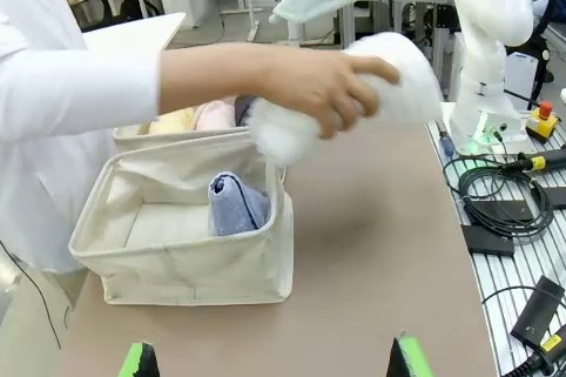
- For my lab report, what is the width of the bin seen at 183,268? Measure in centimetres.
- 31.3 centimetres.
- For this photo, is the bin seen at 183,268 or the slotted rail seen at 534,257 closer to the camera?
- The bin.
